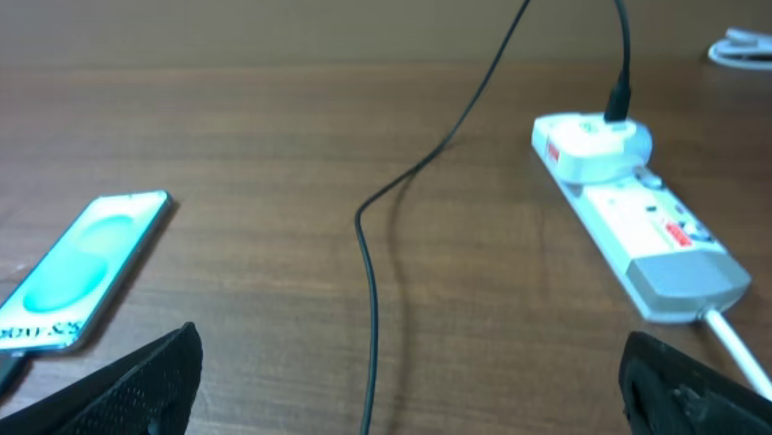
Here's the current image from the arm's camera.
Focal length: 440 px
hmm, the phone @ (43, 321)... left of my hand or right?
Left.

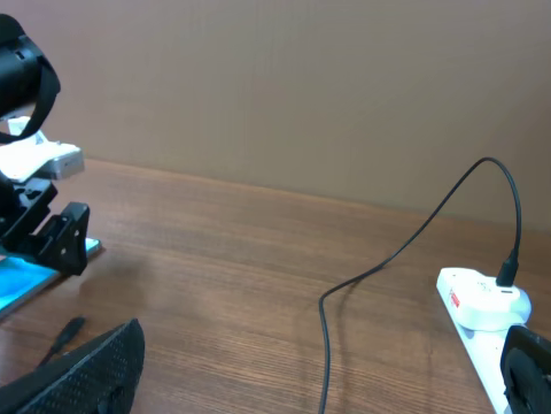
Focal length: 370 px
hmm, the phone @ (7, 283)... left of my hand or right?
Left.

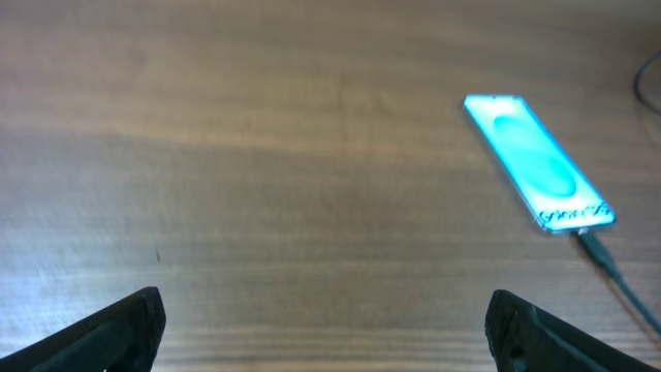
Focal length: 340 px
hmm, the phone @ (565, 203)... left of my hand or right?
Right.

